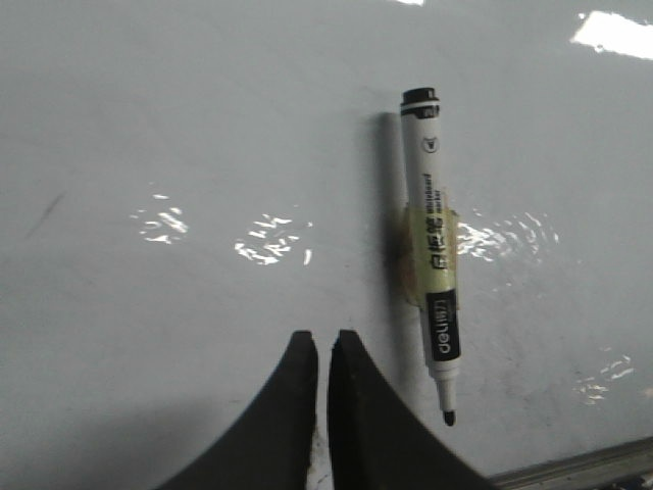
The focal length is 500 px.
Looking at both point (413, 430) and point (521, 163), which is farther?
point (521, 163)

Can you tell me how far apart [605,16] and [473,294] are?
15.3 cm

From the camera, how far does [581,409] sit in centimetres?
26.9

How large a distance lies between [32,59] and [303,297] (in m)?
0.122

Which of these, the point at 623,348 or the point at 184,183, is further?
the point at 623,348

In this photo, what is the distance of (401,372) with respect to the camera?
0.222 meters

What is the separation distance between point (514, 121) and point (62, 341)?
20.5 centimetres

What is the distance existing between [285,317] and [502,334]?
11.1 centimetres

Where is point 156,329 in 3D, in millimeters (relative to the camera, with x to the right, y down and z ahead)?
(-60, 37, 179)

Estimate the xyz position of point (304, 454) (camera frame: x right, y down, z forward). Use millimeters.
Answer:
(-3, 32, 70)

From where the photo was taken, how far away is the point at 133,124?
6.70 inches

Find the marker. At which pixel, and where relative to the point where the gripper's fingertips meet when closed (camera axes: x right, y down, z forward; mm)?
(434, 256), offset (42, -21, 79)

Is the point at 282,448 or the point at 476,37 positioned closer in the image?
the point at 282,448

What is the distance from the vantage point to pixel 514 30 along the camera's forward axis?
0.757 feet

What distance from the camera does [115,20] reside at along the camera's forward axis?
166mm

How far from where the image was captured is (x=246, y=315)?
19.2 centimetres

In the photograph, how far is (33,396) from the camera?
164 mm

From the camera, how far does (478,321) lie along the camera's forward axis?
0.236 m
